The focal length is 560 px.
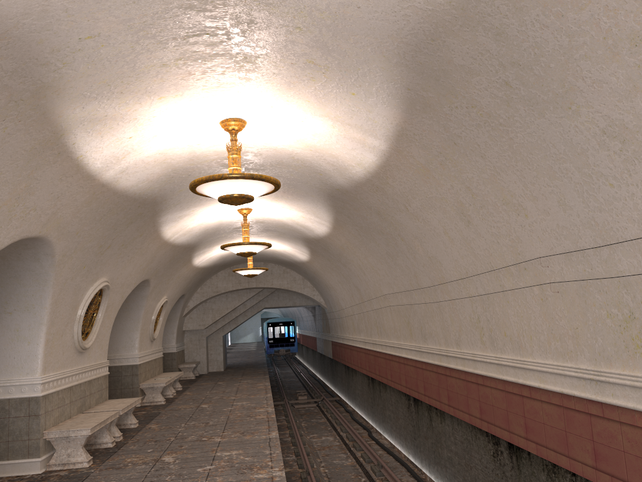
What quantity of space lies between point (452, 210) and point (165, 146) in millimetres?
3390

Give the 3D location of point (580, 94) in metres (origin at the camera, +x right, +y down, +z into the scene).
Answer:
(1.59, -0.90, 3.40)

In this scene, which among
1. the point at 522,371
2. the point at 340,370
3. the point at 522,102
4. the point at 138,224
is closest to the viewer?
the point at 522,102

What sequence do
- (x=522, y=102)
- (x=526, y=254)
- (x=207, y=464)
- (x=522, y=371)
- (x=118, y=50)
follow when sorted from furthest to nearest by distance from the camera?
(x=207, y=464) → (x=522, y=371) → (x=526, y=254) → (x=118, y=50) → (x=522, y=102)

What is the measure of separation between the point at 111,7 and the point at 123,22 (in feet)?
0.71

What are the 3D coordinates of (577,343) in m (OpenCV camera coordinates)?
(2.16, 0.86, 4.67)

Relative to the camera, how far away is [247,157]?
765 cm

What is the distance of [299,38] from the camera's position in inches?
174

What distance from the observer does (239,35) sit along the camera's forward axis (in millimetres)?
4411

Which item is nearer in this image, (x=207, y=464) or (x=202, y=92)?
(x=202, y=92)

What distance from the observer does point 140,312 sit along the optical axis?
13.2m

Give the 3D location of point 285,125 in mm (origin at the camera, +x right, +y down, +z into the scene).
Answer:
(-405, -1315, 6353)

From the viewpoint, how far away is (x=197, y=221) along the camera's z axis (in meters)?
11.0

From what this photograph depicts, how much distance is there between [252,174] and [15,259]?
133 inches

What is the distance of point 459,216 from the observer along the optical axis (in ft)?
19.7

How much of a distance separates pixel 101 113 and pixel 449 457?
22.5 ft

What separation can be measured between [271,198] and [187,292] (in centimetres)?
945

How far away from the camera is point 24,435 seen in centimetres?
725

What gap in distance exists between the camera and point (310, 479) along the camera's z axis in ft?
31.0

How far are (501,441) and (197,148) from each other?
5.10 metres

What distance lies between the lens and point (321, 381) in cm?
2548

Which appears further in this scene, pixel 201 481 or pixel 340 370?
pixel 340 370

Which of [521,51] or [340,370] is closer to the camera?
[521,51]
